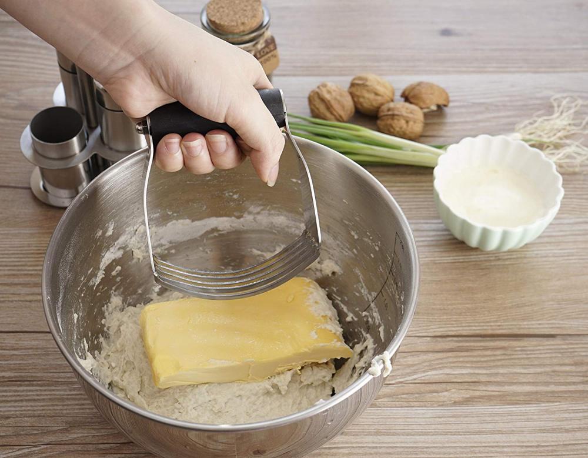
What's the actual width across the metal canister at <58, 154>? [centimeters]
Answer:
5.0 centimeters
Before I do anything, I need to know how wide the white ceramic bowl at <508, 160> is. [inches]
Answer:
3.9 inches
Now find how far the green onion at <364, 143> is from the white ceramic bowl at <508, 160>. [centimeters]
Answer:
11.6 centimeters
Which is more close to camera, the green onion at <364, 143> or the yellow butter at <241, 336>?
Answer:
The yellow butter
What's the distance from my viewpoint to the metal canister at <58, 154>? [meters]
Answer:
0.783 meters
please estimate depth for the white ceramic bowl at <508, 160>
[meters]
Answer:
0.820 meters
